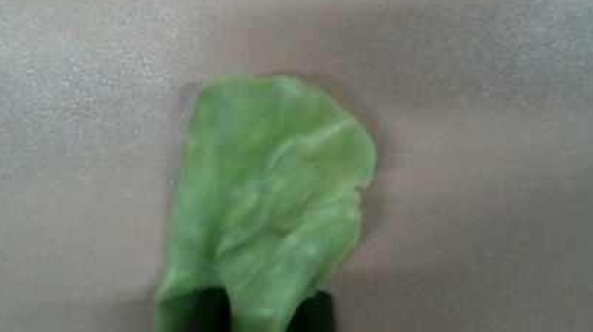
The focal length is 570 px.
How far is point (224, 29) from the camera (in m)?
0.15
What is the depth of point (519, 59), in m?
0.15
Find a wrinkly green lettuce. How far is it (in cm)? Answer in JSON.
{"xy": [277, 164], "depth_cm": 13.5}
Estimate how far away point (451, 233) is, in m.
0.15
